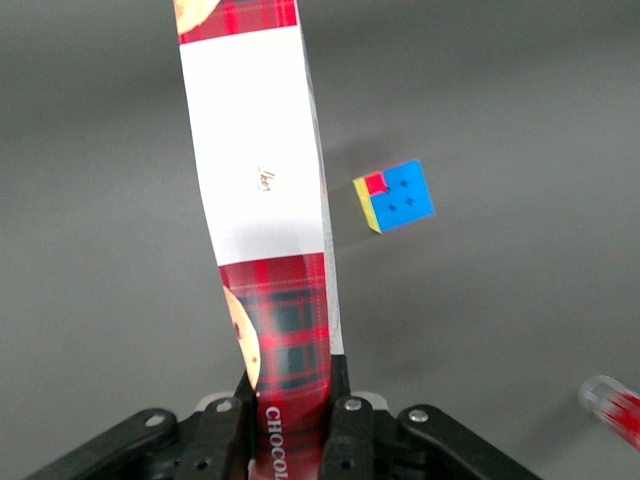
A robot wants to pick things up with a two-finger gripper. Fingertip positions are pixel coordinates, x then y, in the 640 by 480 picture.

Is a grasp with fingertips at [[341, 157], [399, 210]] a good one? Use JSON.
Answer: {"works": false, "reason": "finger_hits_object"}

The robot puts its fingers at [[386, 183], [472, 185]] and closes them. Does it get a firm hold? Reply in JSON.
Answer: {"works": false, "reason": "finger_hits_object"}

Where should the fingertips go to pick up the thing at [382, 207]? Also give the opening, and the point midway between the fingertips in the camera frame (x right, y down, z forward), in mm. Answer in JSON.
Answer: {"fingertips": [[367, 234], [413, 157]], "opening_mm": 88, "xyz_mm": [67, -48, 384]}

